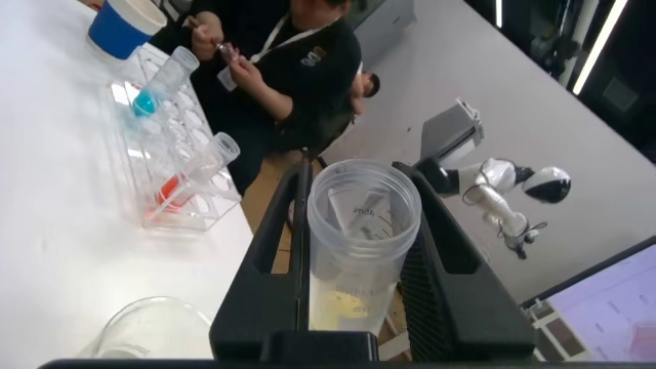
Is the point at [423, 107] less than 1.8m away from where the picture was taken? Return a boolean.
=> False
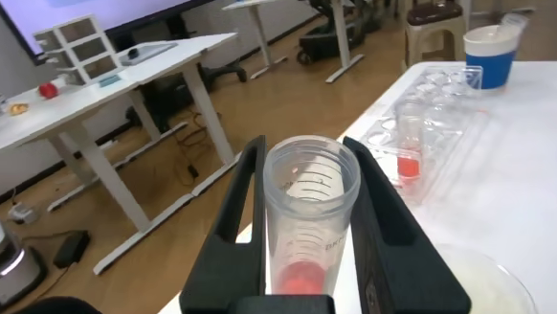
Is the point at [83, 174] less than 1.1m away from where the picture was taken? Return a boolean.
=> False
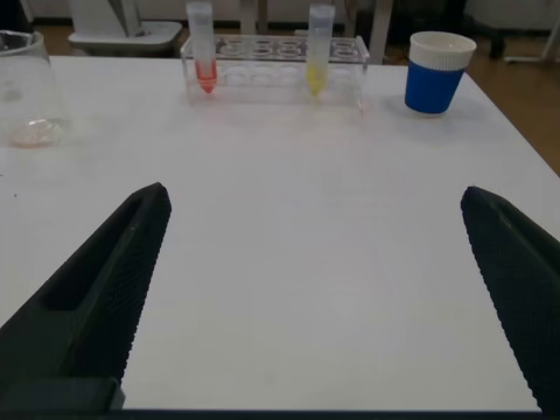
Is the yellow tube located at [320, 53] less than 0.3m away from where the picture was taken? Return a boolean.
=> False
